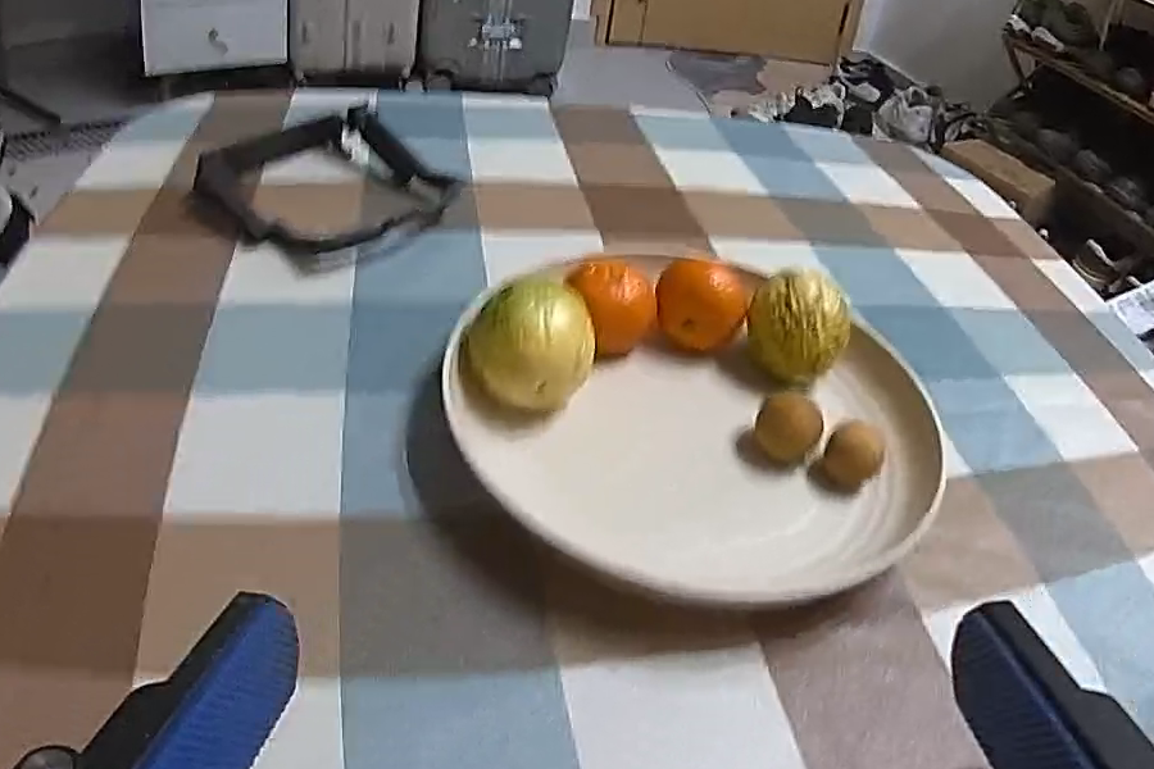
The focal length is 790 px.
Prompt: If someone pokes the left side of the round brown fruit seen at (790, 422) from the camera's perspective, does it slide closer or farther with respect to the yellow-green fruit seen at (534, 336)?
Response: farther

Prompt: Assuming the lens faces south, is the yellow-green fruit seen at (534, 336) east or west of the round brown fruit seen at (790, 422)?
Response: east

